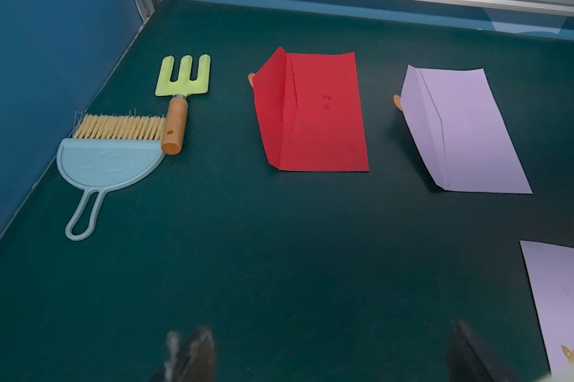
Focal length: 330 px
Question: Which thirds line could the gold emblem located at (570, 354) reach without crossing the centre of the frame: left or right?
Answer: right

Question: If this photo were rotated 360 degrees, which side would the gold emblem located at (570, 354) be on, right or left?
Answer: right

